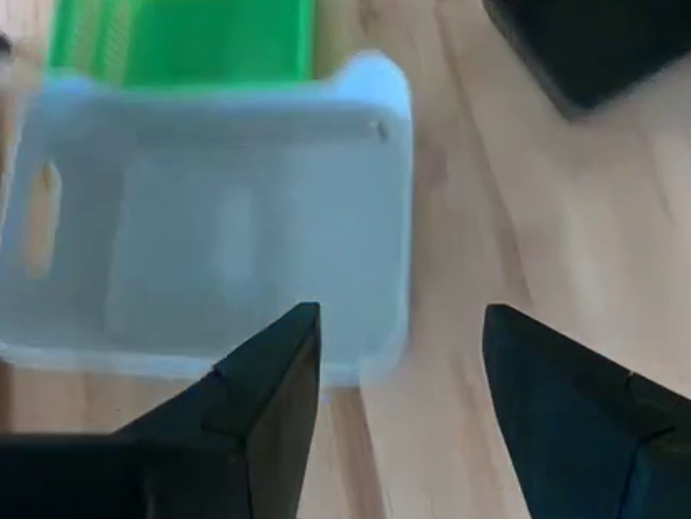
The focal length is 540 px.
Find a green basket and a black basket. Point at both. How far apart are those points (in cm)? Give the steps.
Green basket: pixel (188, 7), depth ≈ 35.1 cm
Black basket: pixel (604, 0), depth ≈ 30.6 cm
Difference across the image ≈ 25.4 cm
Depth difference = 35.1 - 30.6 = 4.5 cm
Distance = √(difference across the image² + depth difference²) = √(25.4² + 4.5²) = 25.8 cm
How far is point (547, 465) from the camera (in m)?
0.079
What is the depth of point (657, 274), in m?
0.272
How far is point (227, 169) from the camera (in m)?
0.322
